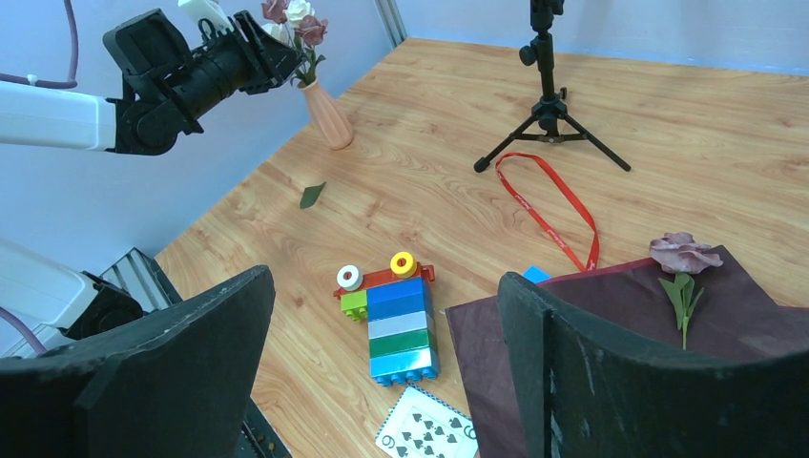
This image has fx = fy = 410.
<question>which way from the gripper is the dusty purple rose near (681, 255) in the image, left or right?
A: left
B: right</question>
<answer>B</answer>
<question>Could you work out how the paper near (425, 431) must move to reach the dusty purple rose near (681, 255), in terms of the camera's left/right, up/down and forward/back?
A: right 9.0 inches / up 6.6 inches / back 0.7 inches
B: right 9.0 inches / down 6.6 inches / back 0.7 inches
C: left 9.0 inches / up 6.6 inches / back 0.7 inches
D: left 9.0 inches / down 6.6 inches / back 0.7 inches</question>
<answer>A</answer>
